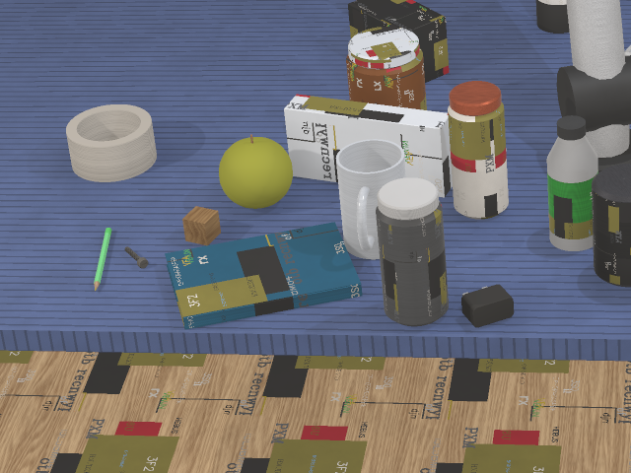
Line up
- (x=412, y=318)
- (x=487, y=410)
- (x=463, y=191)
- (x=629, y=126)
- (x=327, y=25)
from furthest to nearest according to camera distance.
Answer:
1. (x=487, y=410)
2. (x=327, y=25)
3. (x=629, y=126)
4. (x=463, y=191)
5. (x=412, y=318)

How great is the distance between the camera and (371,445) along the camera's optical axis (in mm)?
3564

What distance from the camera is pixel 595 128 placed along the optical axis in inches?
94.51

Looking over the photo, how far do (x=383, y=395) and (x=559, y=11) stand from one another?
43.39 inches

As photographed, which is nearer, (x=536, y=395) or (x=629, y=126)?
(x=629, y=126)

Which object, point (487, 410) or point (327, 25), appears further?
point (487, 410)

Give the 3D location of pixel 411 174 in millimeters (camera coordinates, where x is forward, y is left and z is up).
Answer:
(2447, -108, 69)

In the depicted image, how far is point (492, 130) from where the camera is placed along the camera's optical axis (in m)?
2.340

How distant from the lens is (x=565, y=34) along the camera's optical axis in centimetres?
275.6

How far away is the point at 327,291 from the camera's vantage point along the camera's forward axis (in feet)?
7.484

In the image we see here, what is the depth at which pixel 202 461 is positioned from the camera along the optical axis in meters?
3.568

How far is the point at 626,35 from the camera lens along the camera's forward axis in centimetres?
273.9

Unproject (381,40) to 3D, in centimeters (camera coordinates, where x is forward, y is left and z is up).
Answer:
(249.9, -7.5, 22.4)

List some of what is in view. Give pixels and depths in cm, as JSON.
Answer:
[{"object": "box", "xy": [366, 121], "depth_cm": 243.3}, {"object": "pencil", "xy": [103, 257], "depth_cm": 239.1}]

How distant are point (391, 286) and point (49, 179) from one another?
1.752 ft

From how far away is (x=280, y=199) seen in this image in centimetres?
245.2

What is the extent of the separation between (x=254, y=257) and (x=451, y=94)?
27.5 cm

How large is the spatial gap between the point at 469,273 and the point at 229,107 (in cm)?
49.0
